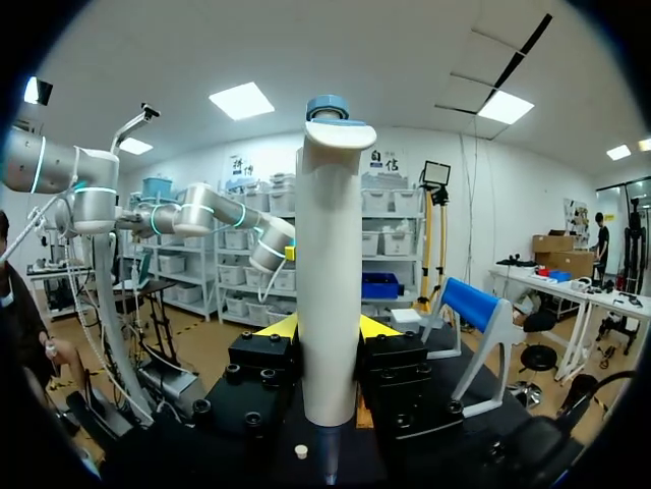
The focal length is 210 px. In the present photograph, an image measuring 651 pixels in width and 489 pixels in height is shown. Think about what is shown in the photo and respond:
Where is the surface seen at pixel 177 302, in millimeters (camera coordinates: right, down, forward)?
(-2257, 947, 2490)

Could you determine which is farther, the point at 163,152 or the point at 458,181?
the point at 163,152

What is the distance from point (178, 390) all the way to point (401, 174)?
2.971m

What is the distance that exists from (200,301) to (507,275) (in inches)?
158.10

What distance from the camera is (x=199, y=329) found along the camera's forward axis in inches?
81.44

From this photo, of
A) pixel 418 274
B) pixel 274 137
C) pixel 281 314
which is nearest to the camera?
pixel 281 314

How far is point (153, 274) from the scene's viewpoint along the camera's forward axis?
2.710 m

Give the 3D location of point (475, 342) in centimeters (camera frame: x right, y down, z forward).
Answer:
(159.5, 114.7, 174.3)

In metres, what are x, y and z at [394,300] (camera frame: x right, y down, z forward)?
(0.630, 0.606, 1.981)

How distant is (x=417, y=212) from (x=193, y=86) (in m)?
2.688

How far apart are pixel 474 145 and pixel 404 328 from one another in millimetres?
2972

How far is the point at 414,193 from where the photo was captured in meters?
1.986

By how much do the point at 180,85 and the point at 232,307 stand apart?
264.4 cm

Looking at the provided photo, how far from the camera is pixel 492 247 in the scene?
234.0cm

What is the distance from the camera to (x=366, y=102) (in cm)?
206.9

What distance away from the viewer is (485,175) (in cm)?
236.3

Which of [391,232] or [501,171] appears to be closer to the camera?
[391,232]

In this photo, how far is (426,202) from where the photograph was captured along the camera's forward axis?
187.6 centimetres

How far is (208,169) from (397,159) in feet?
9.455

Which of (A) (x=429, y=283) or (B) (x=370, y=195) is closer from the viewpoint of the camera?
(B) (x=370, y=195)

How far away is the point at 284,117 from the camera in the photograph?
7.918 ft

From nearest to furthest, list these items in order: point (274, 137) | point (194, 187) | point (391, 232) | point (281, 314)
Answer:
point (194, 187)
point (391, 232)
point (281, 314)
point (274, 137)

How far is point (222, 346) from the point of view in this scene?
5.870ft
